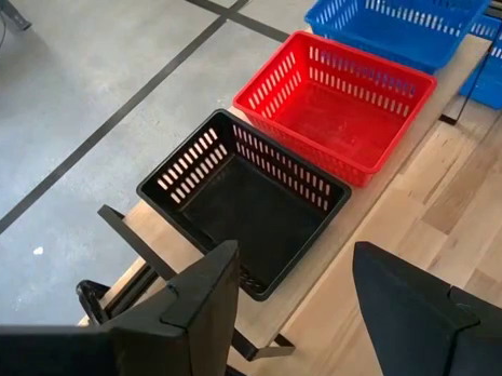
Is the black basket near x=233, y=189 farther from the gripper's fingertips than 160 millimetres, taking the shortest straight path? Yes or no?
yes
In this wrist-camera shot, is the red basket near x=331, y=98 to the right or the left of the black basket near x=233, y=189?
right
Which way, up or down in the image, would the red basket near x=331, y=98 have to slide to end up at the black basket near x=233, y=189?
down
After a forward step of 200 millimetres, would the gripper's fingertips sit beyond the red basket near x=331, y=98? Yes or no?
no
